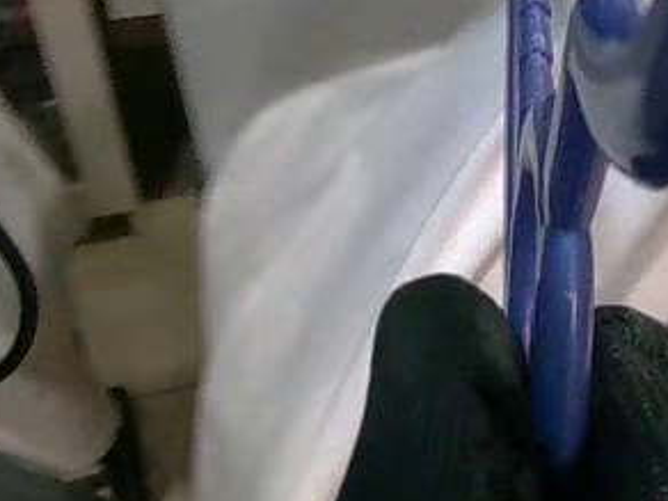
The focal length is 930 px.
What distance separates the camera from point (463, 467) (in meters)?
0.063

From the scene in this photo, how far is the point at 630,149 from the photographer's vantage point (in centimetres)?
6.1

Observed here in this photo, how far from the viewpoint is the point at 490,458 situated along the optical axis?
64 millimetres

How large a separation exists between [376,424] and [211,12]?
42.8 cm

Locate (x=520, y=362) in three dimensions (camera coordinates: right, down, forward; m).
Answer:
(0.016, 0.010, 0.078)

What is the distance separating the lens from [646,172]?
0.060 meters

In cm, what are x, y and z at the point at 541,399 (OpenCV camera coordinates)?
(1.7, 1.2, 7.3)

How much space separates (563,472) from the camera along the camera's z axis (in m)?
0.071

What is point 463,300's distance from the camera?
0.268ft

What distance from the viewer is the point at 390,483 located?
0.065 metres

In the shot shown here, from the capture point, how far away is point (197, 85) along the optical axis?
429mm

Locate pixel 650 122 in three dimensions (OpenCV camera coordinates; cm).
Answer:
(2.1, -0.8, 5.8)

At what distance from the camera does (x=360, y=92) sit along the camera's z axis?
35.3 cm
